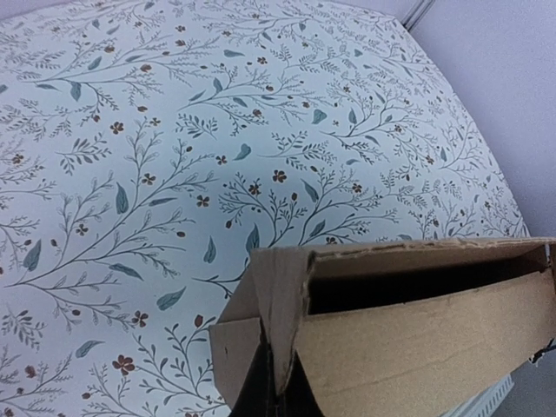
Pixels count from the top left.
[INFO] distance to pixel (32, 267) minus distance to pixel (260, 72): -0.185 m.
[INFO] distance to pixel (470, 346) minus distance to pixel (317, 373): 0.023 m.
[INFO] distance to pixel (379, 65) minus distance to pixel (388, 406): 0.422 m.
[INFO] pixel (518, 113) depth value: 0.500 m.
